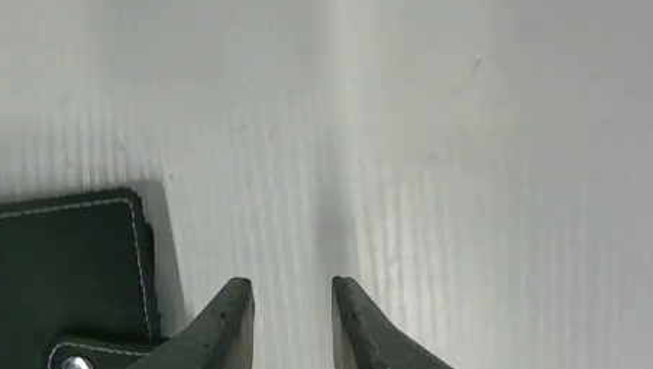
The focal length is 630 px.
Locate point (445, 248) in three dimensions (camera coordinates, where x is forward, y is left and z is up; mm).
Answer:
(205, -38, -21)

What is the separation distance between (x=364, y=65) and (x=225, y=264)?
7.8cm

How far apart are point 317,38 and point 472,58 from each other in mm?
49

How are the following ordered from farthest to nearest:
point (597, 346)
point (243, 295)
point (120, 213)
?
point (597, 346) > point (120, 213) > point (243, 295)

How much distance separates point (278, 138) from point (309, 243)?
0.036 meters

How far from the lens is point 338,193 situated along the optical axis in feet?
0.664

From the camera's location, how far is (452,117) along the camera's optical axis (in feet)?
0.662

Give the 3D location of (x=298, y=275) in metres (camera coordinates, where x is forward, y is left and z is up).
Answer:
(0.204, 0.009, -0.030)

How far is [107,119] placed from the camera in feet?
0.649

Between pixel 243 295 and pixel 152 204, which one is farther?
pixel 152 204

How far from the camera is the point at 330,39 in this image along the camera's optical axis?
0.651 feet

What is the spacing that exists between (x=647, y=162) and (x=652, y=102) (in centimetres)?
1.9

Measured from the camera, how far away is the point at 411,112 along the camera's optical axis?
0.660 ft

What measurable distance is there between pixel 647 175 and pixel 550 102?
40mm

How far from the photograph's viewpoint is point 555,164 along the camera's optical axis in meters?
0.204

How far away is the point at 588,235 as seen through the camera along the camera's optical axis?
8.13 inches

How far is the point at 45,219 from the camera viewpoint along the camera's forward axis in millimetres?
186

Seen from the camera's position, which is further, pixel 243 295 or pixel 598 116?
pixel 598 116

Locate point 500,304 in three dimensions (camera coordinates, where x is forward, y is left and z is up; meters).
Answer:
(0.207, -0.057, -0.040)

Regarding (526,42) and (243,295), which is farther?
(526,42)

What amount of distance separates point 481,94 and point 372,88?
0.034 m

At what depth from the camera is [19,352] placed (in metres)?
0.189

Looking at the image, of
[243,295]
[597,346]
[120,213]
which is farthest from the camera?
[597,346]
